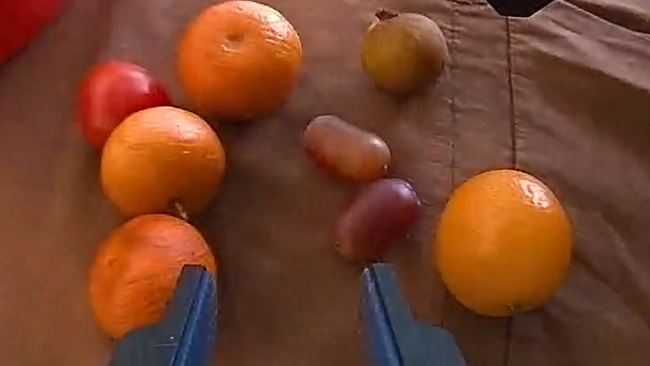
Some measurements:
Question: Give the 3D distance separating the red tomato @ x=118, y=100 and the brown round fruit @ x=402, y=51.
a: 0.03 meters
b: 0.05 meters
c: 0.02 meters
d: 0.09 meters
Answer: d: 0.09 meters

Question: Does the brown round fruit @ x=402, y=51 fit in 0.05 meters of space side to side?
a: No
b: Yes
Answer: b: Yes

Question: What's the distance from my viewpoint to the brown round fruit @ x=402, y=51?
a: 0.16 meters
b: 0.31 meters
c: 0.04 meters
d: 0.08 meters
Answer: a: 0.16 meters

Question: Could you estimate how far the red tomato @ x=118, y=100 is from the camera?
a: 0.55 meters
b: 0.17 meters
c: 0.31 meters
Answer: b: 0.17 meters

